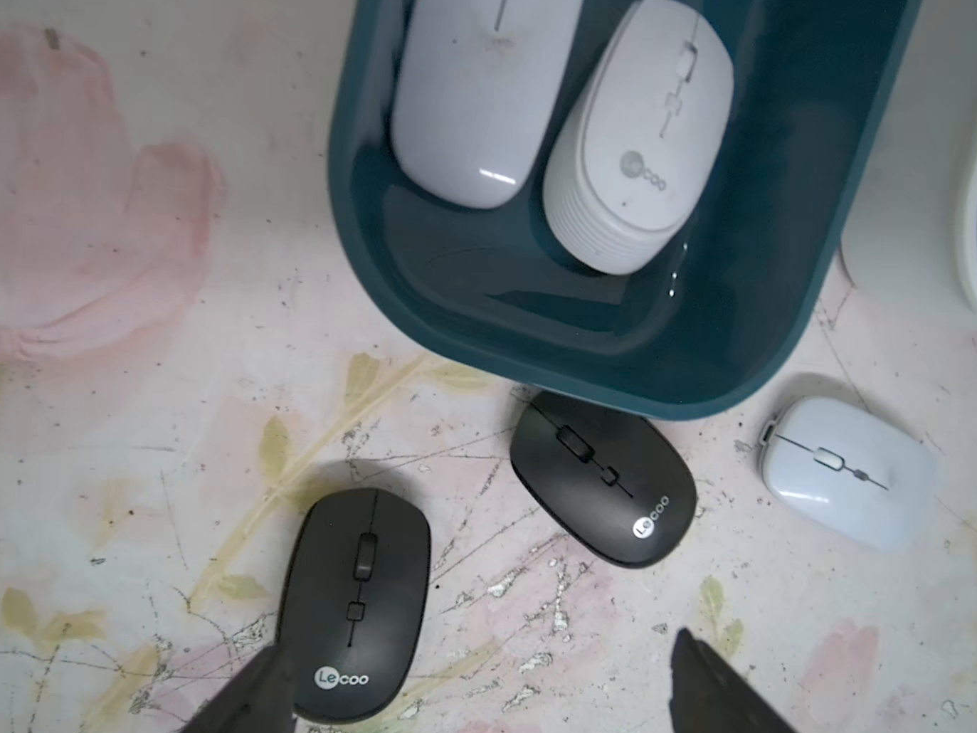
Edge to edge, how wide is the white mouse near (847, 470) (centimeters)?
It's about 5.6 centimeters across.
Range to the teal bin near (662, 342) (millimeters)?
Around 209 millimeters.
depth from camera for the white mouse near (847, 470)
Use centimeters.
23.4 centimeters.
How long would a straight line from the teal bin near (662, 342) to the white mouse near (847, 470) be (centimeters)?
Straight line: 11.7 centimeters.
